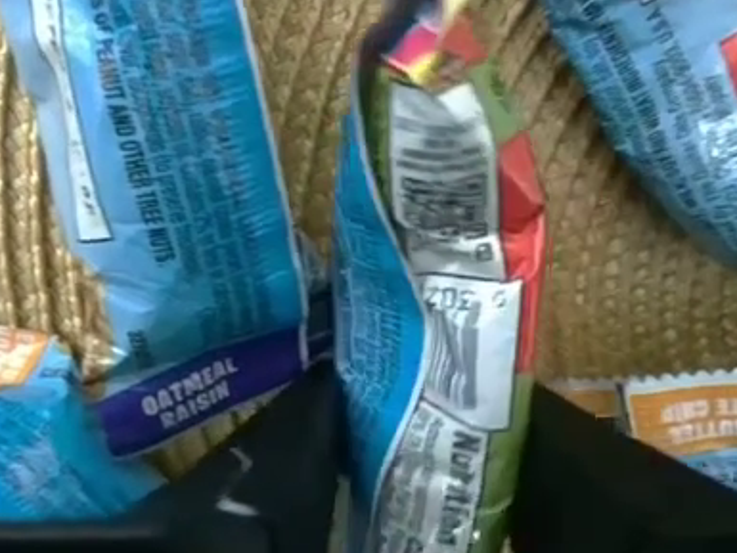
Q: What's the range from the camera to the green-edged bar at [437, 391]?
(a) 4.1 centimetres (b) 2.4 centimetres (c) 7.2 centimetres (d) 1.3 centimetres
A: c
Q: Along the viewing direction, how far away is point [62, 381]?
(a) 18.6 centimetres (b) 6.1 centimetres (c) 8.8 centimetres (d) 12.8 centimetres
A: c
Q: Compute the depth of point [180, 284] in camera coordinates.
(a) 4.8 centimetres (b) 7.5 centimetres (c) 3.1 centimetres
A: b
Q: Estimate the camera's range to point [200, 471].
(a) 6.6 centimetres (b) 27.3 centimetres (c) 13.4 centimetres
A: a
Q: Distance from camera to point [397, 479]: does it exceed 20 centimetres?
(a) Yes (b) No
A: b
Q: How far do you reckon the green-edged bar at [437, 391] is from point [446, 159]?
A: 2.7 centimetres
